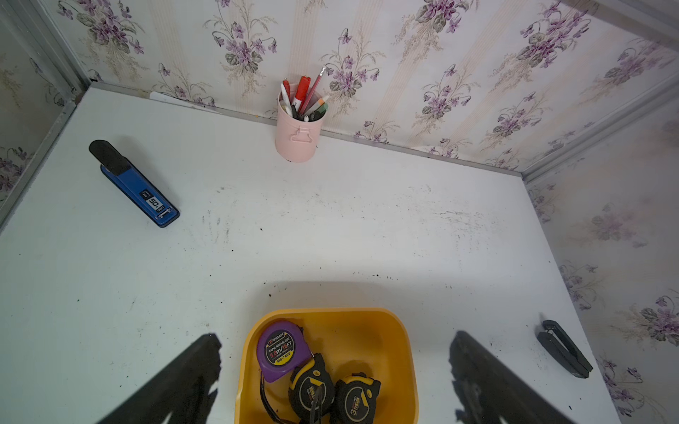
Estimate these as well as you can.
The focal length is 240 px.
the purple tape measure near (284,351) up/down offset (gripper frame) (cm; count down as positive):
24
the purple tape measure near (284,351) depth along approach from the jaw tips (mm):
157
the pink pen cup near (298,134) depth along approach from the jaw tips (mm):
400
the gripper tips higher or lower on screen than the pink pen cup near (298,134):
lower
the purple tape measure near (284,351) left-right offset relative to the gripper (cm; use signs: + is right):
-7
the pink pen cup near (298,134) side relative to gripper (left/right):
left
